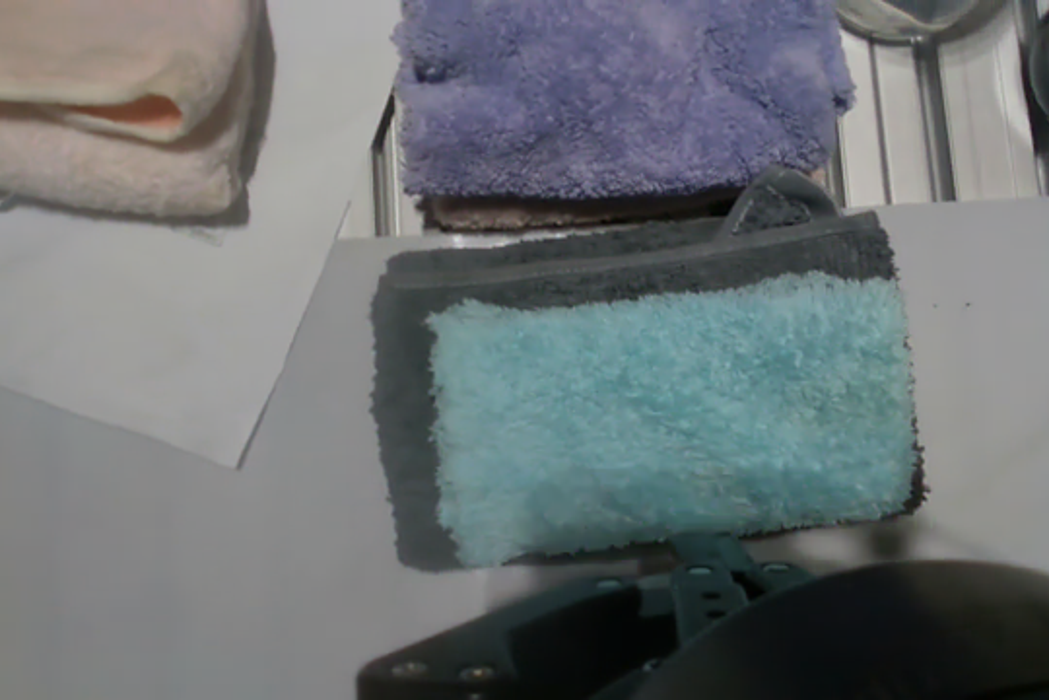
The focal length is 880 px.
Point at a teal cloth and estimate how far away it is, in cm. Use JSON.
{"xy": [671, 405], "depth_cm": 27.1}
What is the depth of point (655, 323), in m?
0.272
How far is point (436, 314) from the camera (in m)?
0.273
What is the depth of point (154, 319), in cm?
35.2
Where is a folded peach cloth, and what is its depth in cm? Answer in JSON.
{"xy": [88, 98], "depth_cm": 30.3}
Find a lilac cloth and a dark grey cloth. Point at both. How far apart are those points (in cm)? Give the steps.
Lilac cloth: at (612, 88), depth ≈ 29.7 cm
Dark grey cloth: at (403, 389), depth ≈ 29.3 cm
Difference across the image ≈ 12.3 cm
Depth difference = 29.7 - 29.3 = 0.4 cm
Total distance = √(difference across the image² + depth difference²) = √(12.3² + 0.4²) = 12.3 cm
